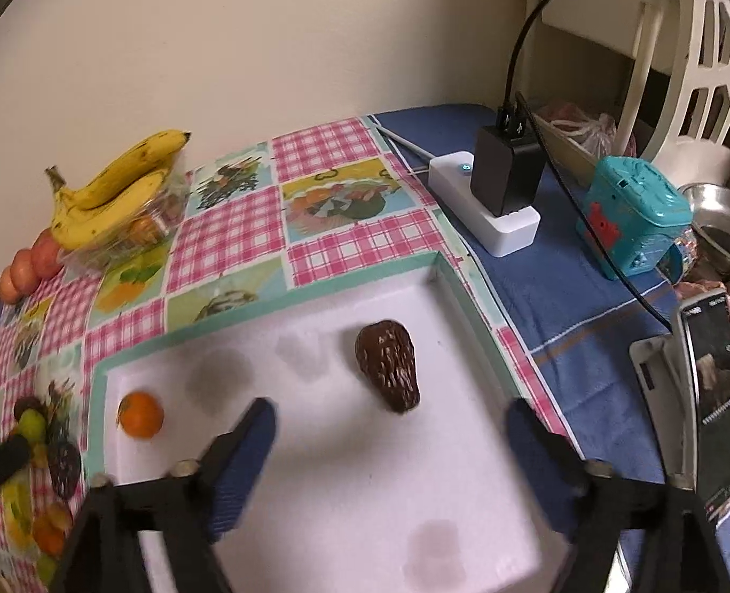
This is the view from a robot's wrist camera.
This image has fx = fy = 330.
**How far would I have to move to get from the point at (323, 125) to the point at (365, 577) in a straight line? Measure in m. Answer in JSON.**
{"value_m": 0.489}

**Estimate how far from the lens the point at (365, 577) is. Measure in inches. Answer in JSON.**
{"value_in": 5.2}

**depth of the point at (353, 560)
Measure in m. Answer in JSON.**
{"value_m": 0.139}

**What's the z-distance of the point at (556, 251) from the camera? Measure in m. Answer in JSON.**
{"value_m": 0.247}

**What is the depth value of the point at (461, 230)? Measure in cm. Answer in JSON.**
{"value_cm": 27.2}

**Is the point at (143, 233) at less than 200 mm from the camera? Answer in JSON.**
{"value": false}

